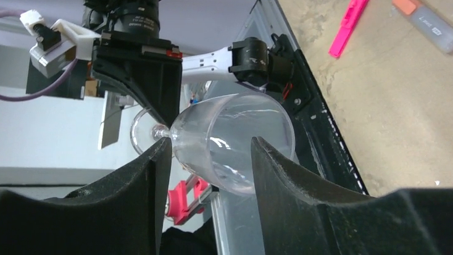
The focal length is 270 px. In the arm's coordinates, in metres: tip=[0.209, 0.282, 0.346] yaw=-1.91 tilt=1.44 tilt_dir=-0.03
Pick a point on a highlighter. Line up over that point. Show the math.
Highlighter: at (442, 35)
Spot straight below the gripper: right of the picture
Offset right in the picture ≈ -0.016 m
Offset up in the picture ≈ 0.162 m
Picture right, in the arm's axes = (cos(yaw), sin(yaw)) = (cos(-1.91), sin(-1.91)) = (-0.333, -0.943)
Picture up, in the arm's axes = (-sin(yaw), cos(yaw)) = (0.943, -0.333)
Move = offset right * picture right + offset up * picture up = -0.016 * (-0.333, -0.943) + 0.162 * (0.943, -0.333) = (0.158, -0.039) m
Goal = tip + move = (0.209, 0.282) + (0.158, -0.039) = (0.367, 0.243) m
Distance to move = sqrt(0.158^2 + (-0.039)^2) = 0.163 m
Lined up before the move (within 0.02 m)? 0.163 >= 0.02, so no
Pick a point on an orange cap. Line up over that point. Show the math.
Orange cap: at (406, 2)
Spot straight below the gripper: right of the picture
Offset right in the picture ≈ -0.039 m
Offset up in the picture ≈ 0.230 m
Picture right, in the arm's axes = (cos(yaw), sin(yaw)) = (cos(-1.91), sin(-1.91)) = (-0.333, -0.943)
Picture up, in the arm's axes = (-sin(yaw), cos(yaw)) = (0.943, -0.333)
Move = offset right * picture right + offset up * picture up = -0.039 * (-0.333, -0.943) + 0.230 * (0.943, -0.333) = (0.230, -0.040) m
Goal = tip + move = (0.209, 0.282) + (0.230, -0.040) = (0.439, 0.242) m
Distance to move = sqrt(0.230^2 + (-0.040)^2) = 0.233 m
Lined up before the move (within 0.02 m)? 0.233 >= 0.02, so no
